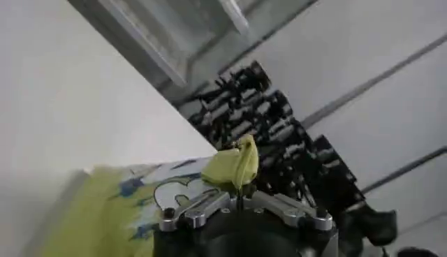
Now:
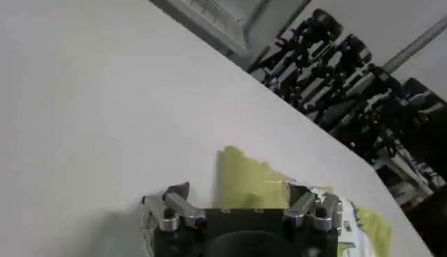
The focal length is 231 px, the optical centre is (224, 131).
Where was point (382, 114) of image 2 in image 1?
[297, 162]
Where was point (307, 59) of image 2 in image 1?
[240, 102]
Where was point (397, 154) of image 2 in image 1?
[304, 199]
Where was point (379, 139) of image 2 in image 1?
[292, 183]
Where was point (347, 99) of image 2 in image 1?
[270, 144]
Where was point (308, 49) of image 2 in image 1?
[242, 94]
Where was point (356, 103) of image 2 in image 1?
[277, 149]
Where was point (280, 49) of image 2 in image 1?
[218, 87]
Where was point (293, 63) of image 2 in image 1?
[226, 104]
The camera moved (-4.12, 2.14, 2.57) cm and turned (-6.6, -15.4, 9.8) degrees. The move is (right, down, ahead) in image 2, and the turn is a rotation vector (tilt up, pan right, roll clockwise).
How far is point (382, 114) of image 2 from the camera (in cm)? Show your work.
Same point in image 1: (297, 162)
Lens distortion: small
Without the rotation = (297, 162) rotated by (6.6, 15.4, -9.8) degrees = (375, 117)
Shift in x = 375 - 382 = -7 px, too small to triangulate
Depth ≈ 149.8 cm
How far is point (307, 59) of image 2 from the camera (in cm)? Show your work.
Same point in image 1: (240, 102)
Lens distortion: small
Without the rotation = (240, 102) rotated by (6.6, 15.4, -9.8) degrees = (298, 64)
Shift in x = 298 - 307 = -9 px, too small to triangulate
Depth ≈ 107.4 cm
